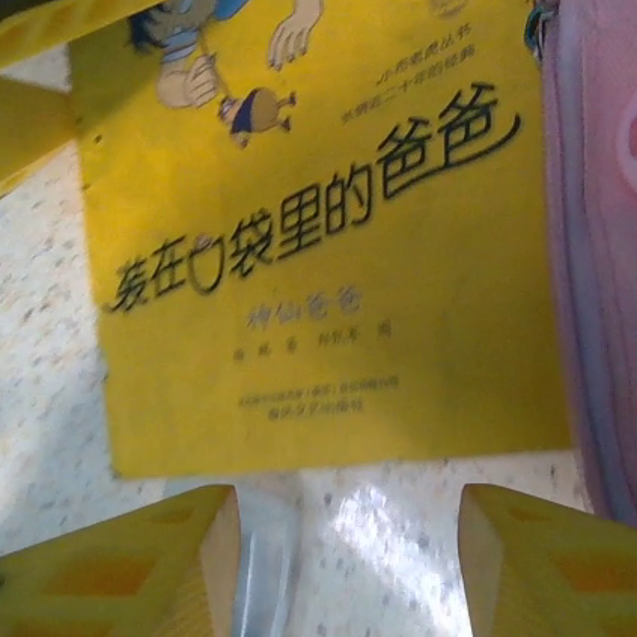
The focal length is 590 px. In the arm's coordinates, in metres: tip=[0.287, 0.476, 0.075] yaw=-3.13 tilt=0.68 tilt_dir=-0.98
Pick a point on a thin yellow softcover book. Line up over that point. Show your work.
Thin yellow softcover book: pixel (312, 131)
Spot straight below the gripper: (426, 465)
Offset right in the image ≈ -0.028 m
Offset up in the image ≈ 0.081 m
Image right, in the arm's axes = (cos(yaw), sin(yaw)) = (cos(-3.13), sin(-3.13)) = (-1.000, -0.012)
Image up, in the arm's axes = (-sin(yaw), cos(yaw)) = (0.012, -1.000)
Move = offset right · image right + offset up · image up = -0.028 · (-1.000, -0.012) + 0.081 · (0.012, -1.000) = (0.029, -0.081) m
Goal = tip + move = (0.287, 0.476) + (0.029, -0.081) = (0.316, 0.395) m
Distance to move = √(0.029² + (-0.081)²) = 0.086 m
Lined up before moving (within 0.02 m)? 0.086 ≥ 0.02, so no
